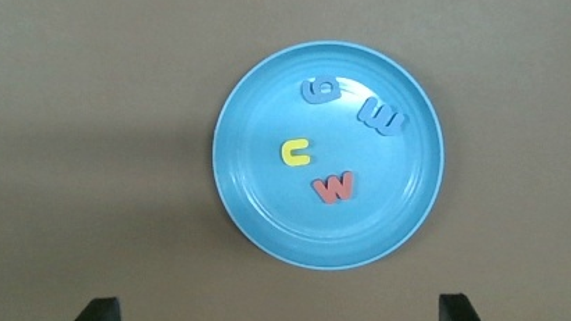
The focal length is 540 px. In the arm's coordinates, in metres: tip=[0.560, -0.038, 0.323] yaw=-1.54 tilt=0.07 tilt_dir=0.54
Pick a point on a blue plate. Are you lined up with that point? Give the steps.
Blue plate: at (328, 149)
Going straight down, the gripper lands at: (314, 155)
Gap right in the image ≈ 0.012 m
Gap up in the image ≈ 0.005 m
Image right, in the arm's axes = (cos(yaw), sin(yaw)) = (cos(-1.54), sin(-1.54)) = (0.031, -1.000)
Image up, in the arm's axes = (-sin(yaw), cos(yaw)) = (1.000, 0.031)
Move = gap right * image right + gap up * image up = 0.012 * (0.031, -1.000) + 0.005 * (1.000, 0.031) = (0.005, -0.012) m
New position = tip + move = (0.560, -0.038) + (0.005, -0.012) = (0.565, -0.050) m
Distance to move = sqrt(0.005^2 + (-0.012)^2) = 0.013 m
Lined up (within 0.02 m)? 0.013 < 0.02, so yes
